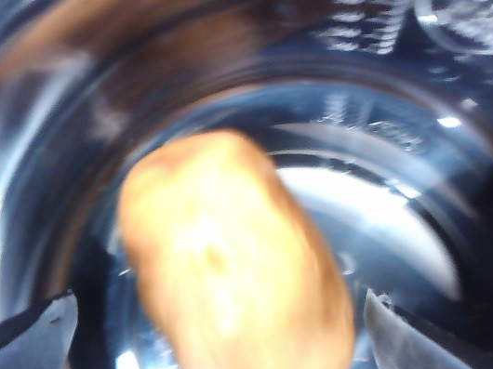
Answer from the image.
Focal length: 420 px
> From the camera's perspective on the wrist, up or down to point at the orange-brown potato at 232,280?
Up.
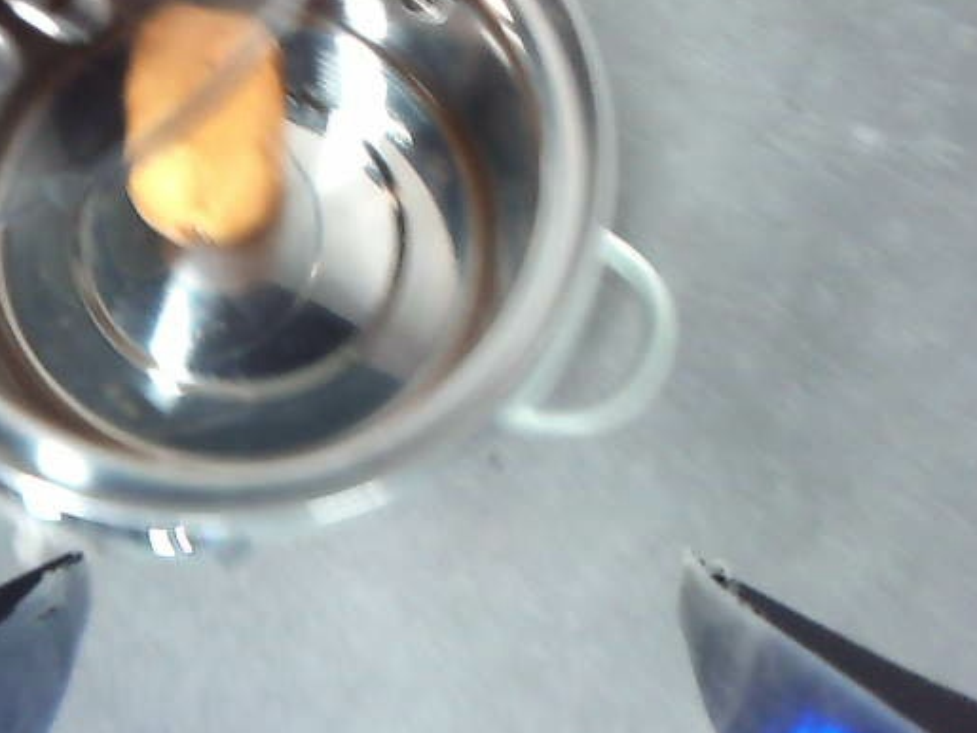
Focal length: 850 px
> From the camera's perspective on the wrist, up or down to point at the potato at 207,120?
Up.
